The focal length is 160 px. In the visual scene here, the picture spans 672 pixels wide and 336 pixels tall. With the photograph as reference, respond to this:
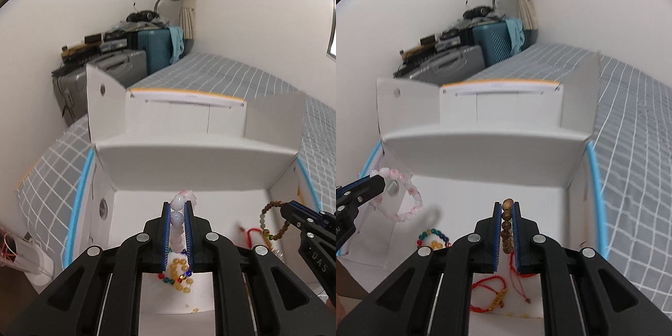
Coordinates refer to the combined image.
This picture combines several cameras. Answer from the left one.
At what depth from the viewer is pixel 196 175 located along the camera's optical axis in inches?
10.08

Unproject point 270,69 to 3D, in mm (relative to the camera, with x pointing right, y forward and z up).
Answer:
(701, 777, 691)

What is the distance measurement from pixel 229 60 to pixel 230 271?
3.922ft

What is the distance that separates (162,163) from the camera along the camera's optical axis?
9.06 inches

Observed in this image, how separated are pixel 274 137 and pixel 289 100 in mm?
88

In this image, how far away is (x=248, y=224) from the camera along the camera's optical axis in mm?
255

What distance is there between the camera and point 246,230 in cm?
24.9

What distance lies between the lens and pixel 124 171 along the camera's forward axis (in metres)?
0.244

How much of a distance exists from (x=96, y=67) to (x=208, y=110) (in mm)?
474

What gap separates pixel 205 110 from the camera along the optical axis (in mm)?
403

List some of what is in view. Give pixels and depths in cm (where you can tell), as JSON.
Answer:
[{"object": "brown wooden bead bracelet", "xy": [273, 219]}, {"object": "grey grid-patterned sheet", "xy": [229, 72], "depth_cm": 77.1}, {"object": "large white cardboard box", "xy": [190, 165], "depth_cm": 23.5}]

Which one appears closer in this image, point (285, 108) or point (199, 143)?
point (199, 143)

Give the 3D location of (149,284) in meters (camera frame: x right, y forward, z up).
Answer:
(-0.032, 0.195, -0.178)

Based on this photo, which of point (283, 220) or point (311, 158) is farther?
point (311, 158)

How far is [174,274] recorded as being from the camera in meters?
0.201

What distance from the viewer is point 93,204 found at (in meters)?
0.191

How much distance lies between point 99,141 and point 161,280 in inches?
8.88

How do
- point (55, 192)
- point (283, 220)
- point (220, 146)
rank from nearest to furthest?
point (220, 146) → point (283, 220) → point (55, 192)
